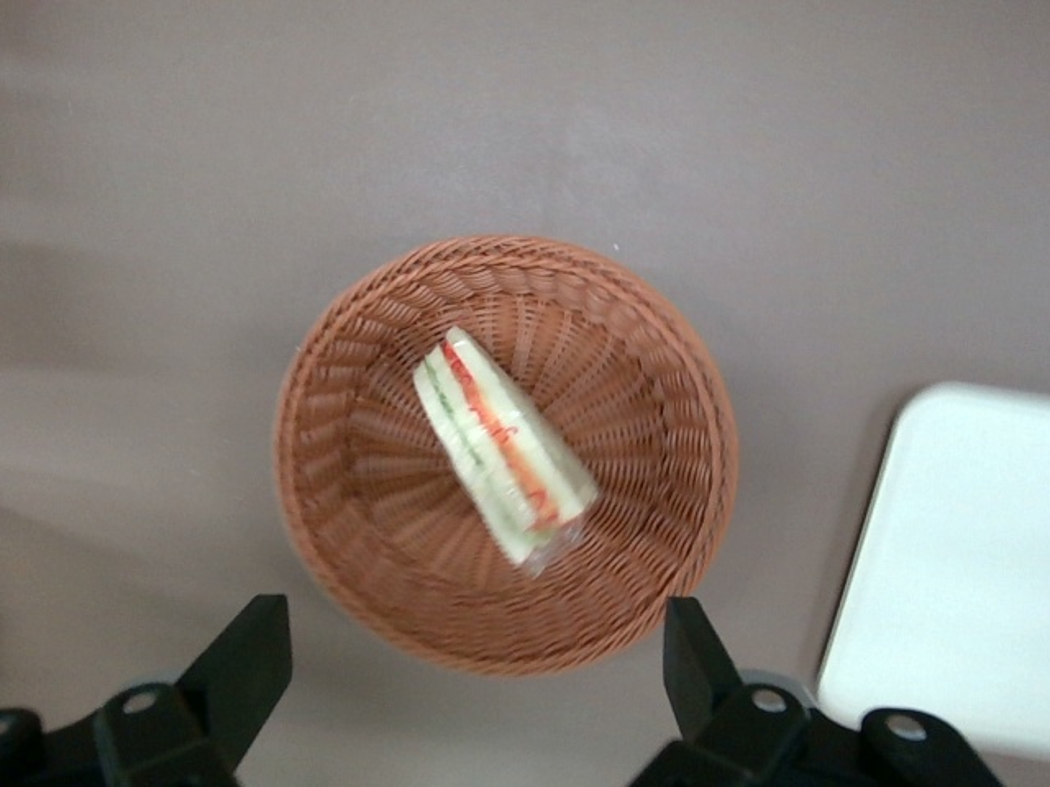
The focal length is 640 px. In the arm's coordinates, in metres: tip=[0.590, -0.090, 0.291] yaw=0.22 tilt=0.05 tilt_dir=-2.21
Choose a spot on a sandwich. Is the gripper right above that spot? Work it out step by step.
Sandwich: pixel (499, 445)
Where the gripper would land: (518, 427)
Error right in the picture ≈ -0.010 m
Error up in the picture ≈ -0.009 m
Picture right, in the arm's axes = (cos(yaw), sin(yaw)) = (cos(0.22), sin(0.22)) = (0.976, 0.218)
Picture up, in the arm's axes = (-sin(yaw), cos(yaw)) = (-0.218, 0.976)
Move = error right * picture right + error up * picture up = -0.010 * (0.976, 0.218) + (-0.009) * (-0.218, 0.976) = (-0.008, -0.011) m
New position = tip + move = (0.590, -0.090) + (-0.008, -0.011) = (0.582, -0.101) m
Length of the move = sqrt((-0.008)^2 + (-0.011)^2) = 0.014 m
Lined up (within 0.02 m)? 0.014 < 0.02, so yes
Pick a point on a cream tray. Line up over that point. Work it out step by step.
Cream tray: pixel (960, 556)
Where the gripper would land: (518, 427)
Error right in the picture ≈ 0.319 m
Error up in the picture ≈ -0.119 m
Picture right, in the arm's axes = (cos(yaw), sin(yaw)) = (cos(0.22), sin(0.22)) = (0.976, 0.218)
Picture up, in the arm's axes = (-sin(yaw), cos(yaw)) = (-0.218, 0.976)
Move = error right * picture right + error up * picture up = 0.319 * (0.976, 0.218) + (-0.119) * (-0.218, 0.976) = (0.337, -0.047) m
New position = tip + move = (0.590, -0.090) + (0.337, -0.047) = (0.927, -0.137) m
Length of the move = sqrt(0.337^2 + (-0.047)^2) = 0.340 m
Lined up before moving (within 0.02 m)? 0.340 >= 0.02, so no
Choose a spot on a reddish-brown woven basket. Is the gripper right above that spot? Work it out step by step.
Reddish-brown woven basket: pixel (355, 543)
Where the gripper would land: (518, 427)
Error right in the picture ≈ -0.119 m
Error up in the picture ≈ -0.100 m
Picture right, in the arm's axes = (cos(yaw), sin(yaw)) = (cos(0.22), sin(0.22)) = (0.976, 0.218)
Picture up, in the arm's axes = (-sin(yaw), cos(yaw)) = (-0.218, 0.976)
Move = error right * picture right + error up * picture up = -0.119 * (0.976, 0.218) + (-0.100) * (-0.218, 0.976) = (-0.094, -0.124) m
New position = tip + move = (0.590, -0.090) + (-0.094, -0.124) = (0.496, -0.214) m
Length of the move = sqrt((-0.094)^2 + (-0.124)^2) = 0.156 m
Lined up (within 0.02 m)? 0.156 >= 0.02, so no
